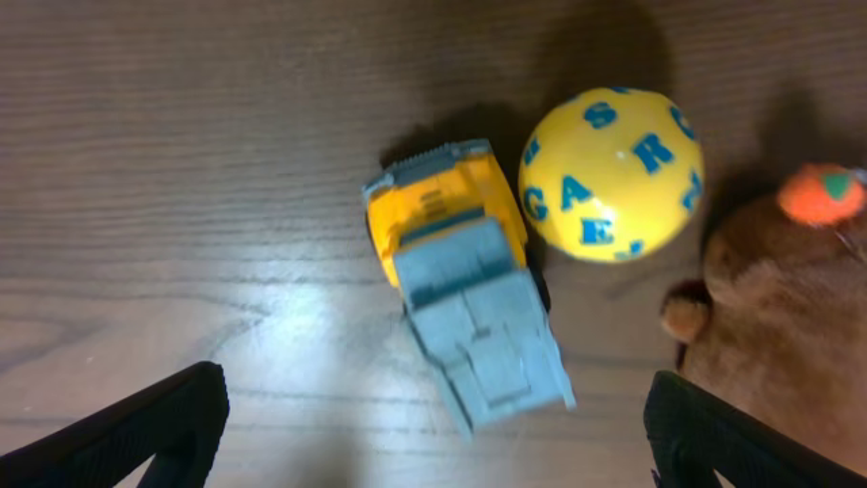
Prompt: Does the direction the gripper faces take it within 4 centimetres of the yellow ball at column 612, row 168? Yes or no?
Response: No.

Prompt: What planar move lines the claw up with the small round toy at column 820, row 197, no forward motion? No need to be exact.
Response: 14 centimetres to the right, then 2 centimetres up.

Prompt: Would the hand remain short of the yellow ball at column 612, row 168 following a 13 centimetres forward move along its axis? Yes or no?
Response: No.

